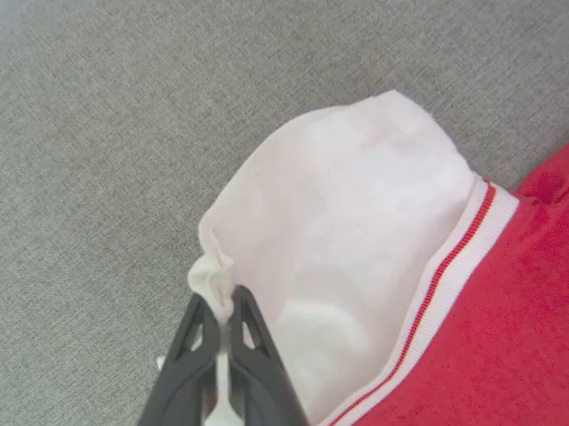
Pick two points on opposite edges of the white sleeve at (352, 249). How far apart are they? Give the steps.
Actual span: about 8.5 cm
Opposite edges: (261, 146), (406, 309)
Span in pixels = sqrt((406 - 261)^2 + (309 - 146)^2) = 218 px
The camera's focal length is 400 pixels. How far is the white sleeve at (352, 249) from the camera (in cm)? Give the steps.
Distance from the camera = focal length * actual span / span in pixels = 400 * 8.5 / 218 = 15.6 cm
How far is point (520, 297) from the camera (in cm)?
15.3
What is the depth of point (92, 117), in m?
0.19
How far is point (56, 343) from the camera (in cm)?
17.8
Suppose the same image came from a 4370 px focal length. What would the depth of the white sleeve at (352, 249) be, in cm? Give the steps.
Distance from the camera = focal length * actual span / span in pixels = 4370 * 8.5 / 218 = 170.4 cm
